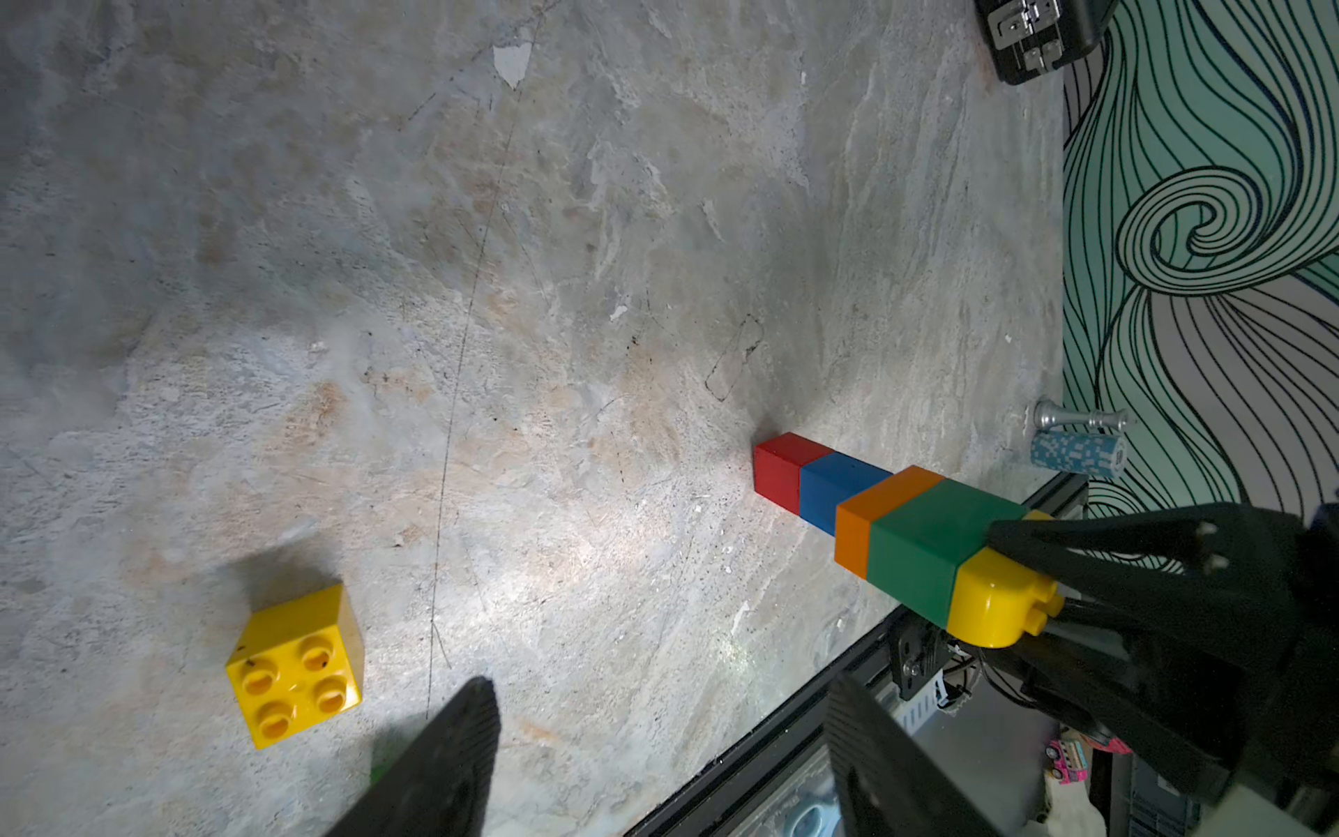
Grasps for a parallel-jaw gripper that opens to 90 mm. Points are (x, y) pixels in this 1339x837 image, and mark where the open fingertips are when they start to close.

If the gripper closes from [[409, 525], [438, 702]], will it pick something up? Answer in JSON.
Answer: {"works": false, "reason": "misses"}

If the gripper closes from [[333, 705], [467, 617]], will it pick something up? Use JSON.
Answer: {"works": false, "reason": "slips"}

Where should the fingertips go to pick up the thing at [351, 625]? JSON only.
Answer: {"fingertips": [[220, 680], [386, 617]]}

